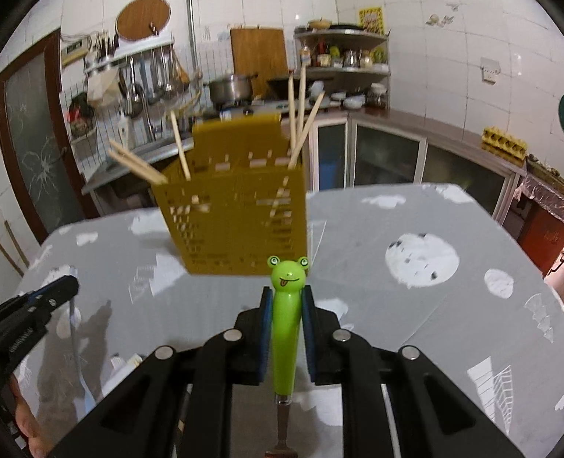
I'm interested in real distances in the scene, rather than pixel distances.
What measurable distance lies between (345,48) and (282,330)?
2069 millimetres

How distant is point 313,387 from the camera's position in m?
0.152

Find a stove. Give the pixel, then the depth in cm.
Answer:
(232,105), 109.7 cm

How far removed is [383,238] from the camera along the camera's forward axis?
0.288 meters

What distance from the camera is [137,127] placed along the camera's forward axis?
1130 mm

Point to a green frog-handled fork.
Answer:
[284, 330]

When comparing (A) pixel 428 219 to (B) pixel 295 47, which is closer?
(A) pixel 428 219

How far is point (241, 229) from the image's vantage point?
0.731 feet

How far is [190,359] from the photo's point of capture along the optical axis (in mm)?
69

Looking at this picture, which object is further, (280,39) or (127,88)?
(280,39)

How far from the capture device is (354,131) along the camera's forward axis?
1.303 metres

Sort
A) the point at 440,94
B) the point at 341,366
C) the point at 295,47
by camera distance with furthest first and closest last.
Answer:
the point at 295,47
the point at 440,94
the point at 341,366

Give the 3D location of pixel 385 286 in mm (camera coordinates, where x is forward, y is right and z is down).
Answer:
(228, 114, 63)

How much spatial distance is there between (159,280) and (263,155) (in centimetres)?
20.6

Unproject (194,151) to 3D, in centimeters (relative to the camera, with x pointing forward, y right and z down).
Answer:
(24.9, -10.6, -9.5)

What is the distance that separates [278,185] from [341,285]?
12.8cm

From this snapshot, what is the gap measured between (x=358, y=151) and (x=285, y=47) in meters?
1.026

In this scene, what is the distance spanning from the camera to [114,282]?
0.849 feet

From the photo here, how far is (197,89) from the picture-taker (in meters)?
1.203
